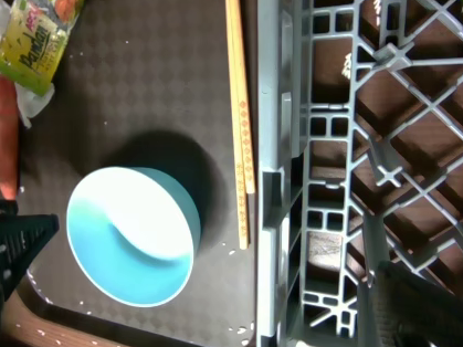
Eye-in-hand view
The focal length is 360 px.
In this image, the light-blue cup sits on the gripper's left.
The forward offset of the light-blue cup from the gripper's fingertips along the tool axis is 204 mm.
